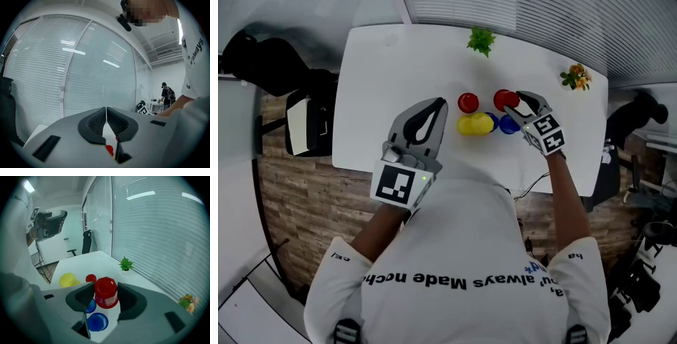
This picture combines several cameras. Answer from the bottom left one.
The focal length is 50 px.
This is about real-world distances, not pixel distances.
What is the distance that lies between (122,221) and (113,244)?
228mm

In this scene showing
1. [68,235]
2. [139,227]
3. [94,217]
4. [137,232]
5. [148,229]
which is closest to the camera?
[148,229]

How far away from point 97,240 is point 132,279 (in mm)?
796

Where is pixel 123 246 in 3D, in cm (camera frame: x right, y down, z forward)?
(15.4, -11.8, 41.0)

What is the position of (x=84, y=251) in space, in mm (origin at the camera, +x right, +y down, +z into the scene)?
(-480, -192, 1084)

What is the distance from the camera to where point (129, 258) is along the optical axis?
39.1 cm

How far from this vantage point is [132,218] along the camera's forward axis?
0.256m

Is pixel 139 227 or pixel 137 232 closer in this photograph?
pixel 139 227

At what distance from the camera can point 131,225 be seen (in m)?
0.287

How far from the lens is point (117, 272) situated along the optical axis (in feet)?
1.125

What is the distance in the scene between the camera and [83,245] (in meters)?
1.129

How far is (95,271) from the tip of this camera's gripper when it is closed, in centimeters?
25.9

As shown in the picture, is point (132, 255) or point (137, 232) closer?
point (137, 232)

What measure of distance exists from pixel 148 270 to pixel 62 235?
260.0cm

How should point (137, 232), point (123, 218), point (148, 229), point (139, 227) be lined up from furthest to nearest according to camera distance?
point (123, 218)
point (137, 232)
point (139, 227)
point (148, 229)

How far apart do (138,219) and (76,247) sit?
2.307 m

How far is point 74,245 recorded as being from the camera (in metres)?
1.880

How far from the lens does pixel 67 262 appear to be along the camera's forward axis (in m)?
0.455

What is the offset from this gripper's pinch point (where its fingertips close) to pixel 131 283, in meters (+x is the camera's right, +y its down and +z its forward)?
(0.156, 0.084, 0.145)

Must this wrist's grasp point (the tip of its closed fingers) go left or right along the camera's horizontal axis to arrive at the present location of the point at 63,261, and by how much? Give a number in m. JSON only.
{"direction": "left", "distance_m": 0.497}

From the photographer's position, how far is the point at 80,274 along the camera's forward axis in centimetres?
32.4

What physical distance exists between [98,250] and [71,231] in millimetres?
1763

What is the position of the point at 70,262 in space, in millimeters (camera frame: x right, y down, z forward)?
(-377, 23, 467)

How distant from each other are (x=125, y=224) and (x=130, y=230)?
6.6cm

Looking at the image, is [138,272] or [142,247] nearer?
[142,247]

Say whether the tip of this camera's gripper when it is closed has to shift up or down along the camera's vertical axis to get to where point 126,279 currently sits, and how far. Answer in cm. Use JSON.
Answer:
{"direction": "down", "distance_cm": 6.4}
